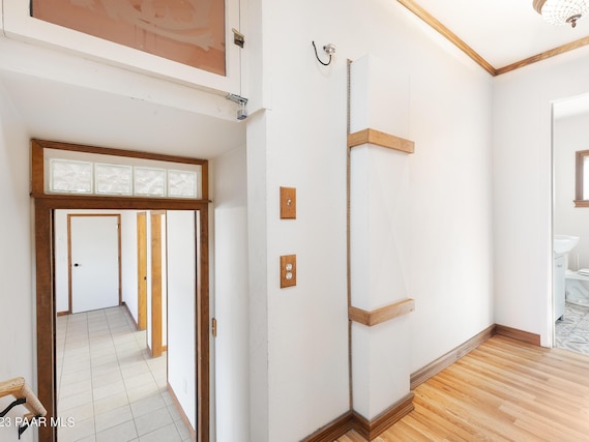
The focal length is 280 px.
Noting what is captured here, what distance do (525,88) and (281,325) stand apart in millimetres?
3212

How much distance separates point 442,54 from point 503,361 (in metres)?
2.65

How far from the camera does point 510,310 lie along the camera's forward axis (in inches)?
108

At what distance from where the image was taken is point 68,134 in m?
1.57

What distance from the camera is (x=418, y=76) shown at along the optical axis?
209 centimetres

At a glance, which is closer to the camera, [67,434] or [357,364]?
[357,364]

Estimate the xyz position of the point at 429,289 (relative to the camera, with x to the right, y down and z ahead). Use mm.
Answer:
(1058, 534, 2142)

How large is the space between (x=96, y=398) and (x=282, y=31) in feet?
13.5

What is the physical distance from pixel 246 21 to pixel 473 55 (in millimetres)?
2247

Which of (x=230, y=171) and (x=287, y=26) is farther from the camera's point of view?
(x=230, y=171)

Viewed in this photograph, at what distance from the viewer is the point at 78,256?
5.89 metres

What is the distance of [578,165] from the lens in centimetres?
408

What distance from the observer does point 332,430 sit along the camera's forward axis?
153cm

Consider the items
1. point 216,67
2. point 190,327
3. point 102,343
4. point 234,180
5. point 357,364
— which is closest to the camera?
point 216,67

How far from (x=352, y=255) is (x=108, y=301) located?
6.48 metres

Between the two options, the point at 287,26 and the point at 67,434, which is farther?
the point at 67,434

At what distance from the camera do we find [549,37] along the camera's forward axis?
2.28 meters

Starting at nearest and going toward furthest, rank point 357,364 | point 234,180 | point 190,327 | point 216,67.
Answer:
point 216,67, point 357,364, point 234,180, point 190,327

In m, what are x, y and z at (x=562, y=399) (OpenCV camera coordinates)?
(1.80, 1.19, 1.80)

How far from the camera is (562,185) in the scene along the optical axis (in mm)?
4241

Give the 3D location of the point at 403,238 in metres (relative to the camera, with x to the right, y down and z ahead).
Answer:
(0.68, 0.11, 1.72)

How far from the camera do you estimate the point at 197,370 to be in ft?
7.77

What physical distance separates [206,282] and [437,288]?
6.14 feet
